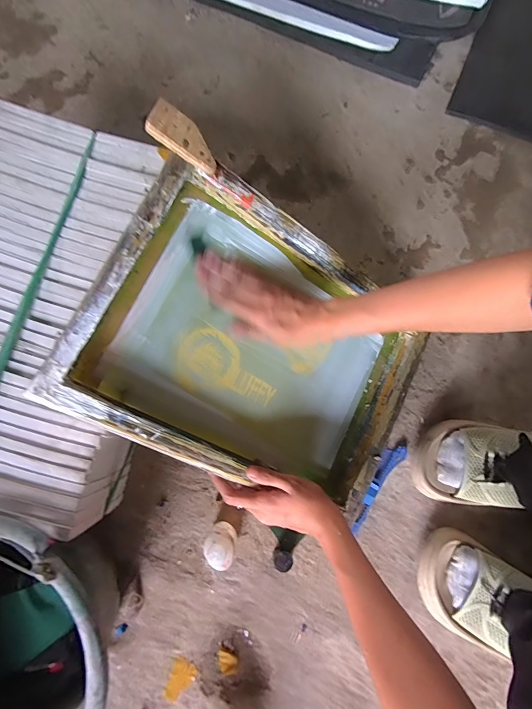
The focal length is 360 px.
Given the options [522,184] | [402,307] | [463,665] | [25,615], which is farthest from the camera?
[522,184]

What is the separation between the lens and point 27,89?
608 millimetres

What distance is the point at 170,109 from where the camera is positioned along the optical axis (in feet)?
1.131

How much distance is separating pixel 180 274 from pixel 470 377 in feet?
1.390

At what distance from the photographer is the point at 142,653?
448 millimetres

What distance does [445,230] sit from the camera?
0.571 metres

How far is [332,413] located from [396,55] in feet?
1.962

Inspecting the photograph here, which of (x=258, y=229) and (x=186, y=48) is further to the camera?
(x=186, y=48)

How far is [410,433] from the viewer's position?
0.508 m

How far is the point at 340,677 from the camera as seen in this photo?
0.447 m

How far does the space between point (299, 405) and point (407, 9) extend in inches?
25.77

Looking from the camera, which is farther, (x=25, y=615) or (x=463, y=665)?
(x=463, y=665)

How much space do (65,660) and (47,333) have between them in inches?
13.13

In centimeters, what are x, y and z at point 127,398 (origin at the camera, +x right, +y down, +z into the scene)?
(-14.3, 4.6, 37.8)

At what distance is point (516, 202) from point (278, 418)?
515 millimetres

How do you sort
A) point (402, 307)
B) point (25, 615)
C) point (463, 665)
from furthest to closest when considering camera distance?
point (463, 665), point (25, 615), point (402, 307)

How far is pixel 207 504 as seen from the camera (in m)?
0.483

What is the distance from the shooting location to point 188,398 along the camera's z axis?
0.402m

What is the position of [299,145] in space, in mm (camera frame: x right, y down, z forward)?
(55, -338, 591)

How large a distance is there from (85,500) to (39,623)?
146 millimetres

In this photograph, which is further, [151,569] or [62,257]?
[151,569]

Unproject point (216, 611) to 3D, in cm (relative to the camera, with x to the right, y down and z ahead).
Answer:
(-6.3, 32.2, 45.7)

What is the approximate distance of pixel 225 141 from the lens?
0.582m
